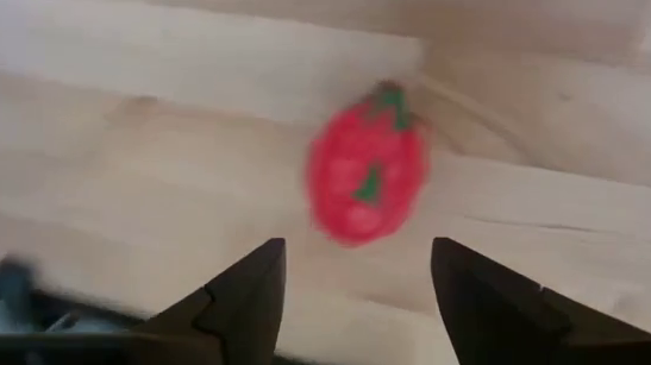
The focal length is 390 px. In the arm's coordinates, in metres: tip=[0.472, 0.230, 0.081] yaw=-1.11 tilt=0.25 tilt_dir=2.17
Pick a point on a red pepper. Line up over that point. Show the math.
Red pepper: pixel (367, 170)
Where the gripper would land: (380, 201)
Offset right in the picture ≈ -0.005 m
Offset up in the picture ≈ 0.013 m
Picture right, in the arm's axes = (cos(yaw), sin(yaw)) = (cos(-1.11), sin(-1.11)) = (0.445, -0.896)
Picture up, in the arm's axes = (-sin(yaw), cos(yaw)) = (0.896, 0.445)
Move = offset right * picture right + offset up * picture up = -0.005 * (0.445, -0.896) + 0.013 * (0.896, 0.445) = (0.009, 0.010) m
Goal = tip + move = (0.472, 0.230) + (0.009, 0.010) = (0.481, 0.240) m
Distance to move = sqrt(0.009^2 + 0.010^2) = 0.013 m
Lined up already (within 0.02 m)? 0.013 < 0.02, so yes
